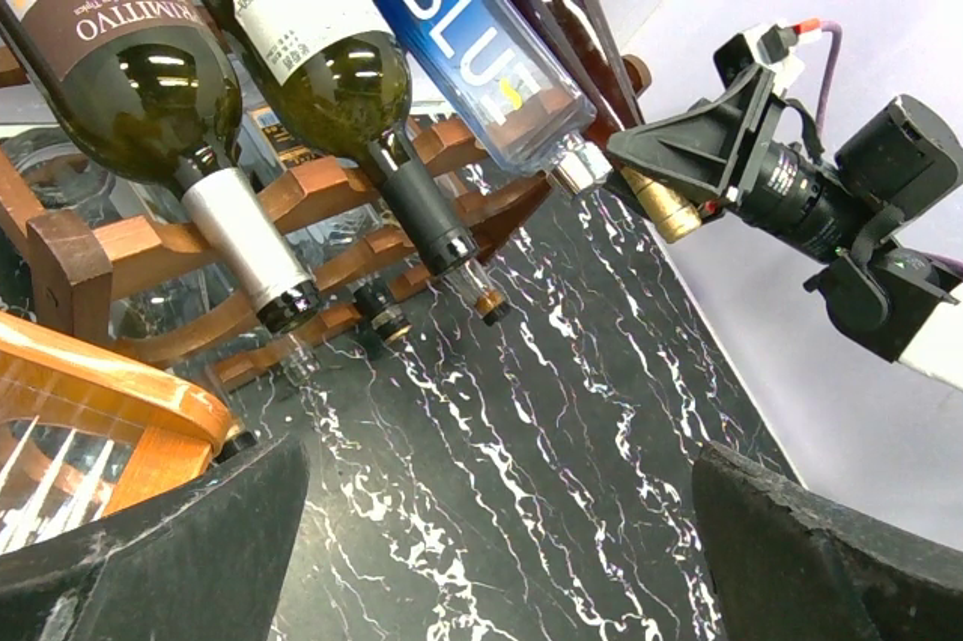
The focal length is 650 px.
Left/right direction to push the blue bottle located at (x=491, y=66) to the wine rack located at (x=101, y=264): left.
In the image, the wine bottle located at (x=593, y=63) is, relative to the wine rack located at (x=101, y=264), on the right.
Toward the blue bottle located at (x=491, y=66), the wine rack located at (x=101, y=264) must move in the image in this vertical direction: up.
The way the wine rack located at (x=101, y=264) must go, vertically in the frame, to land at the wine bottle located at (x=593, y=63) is up.
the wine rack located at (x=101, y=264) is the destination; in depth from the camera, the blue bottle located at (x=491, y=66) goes closer
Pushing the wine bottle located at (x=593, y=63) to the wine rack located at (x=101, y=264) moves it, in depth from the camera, closer
